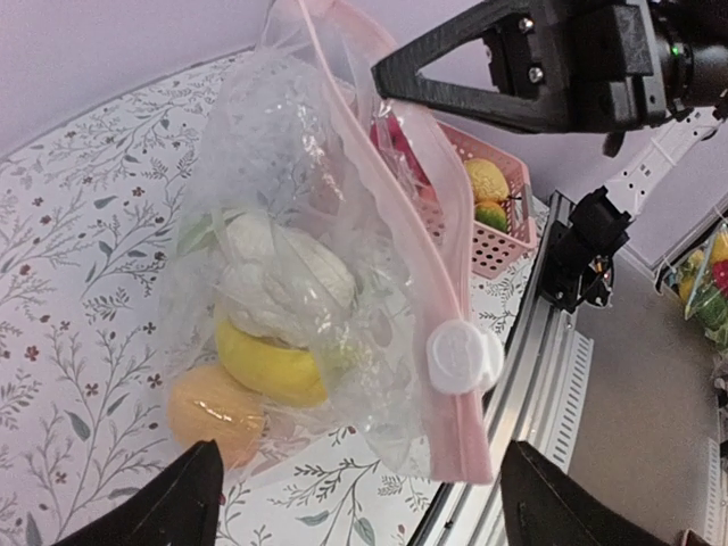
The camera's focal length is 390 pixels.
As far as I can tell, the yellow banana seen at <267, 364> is 9.3 inches from the camera.
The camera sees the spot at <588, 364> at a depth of 18.0 inches.
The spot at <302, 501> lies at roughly 11.1 inches from the camera.
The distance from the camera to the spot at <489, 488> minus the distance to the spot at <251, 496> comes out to 2.1 inches.
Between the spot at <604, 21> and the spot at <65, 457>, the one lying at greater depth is the spot at <65, 457>.
